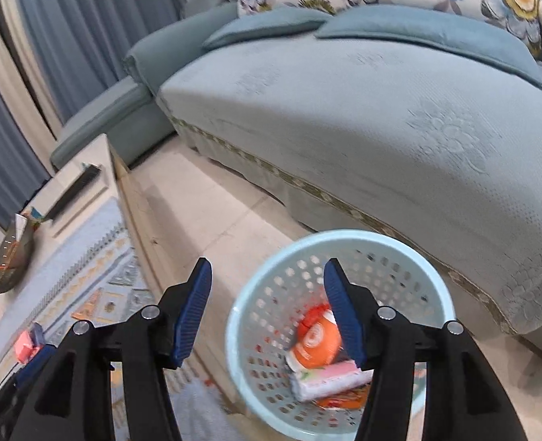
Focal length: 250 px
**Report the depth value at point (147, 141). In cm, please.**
132.0

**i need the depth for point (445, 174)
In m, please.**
0.269

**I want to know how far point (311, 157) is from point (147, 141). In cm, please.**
122.1

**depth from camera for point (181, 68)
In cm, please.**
103.0

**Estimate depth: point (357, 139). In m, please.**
0.357

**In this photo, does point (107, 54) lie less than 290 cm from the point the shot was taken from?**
yes

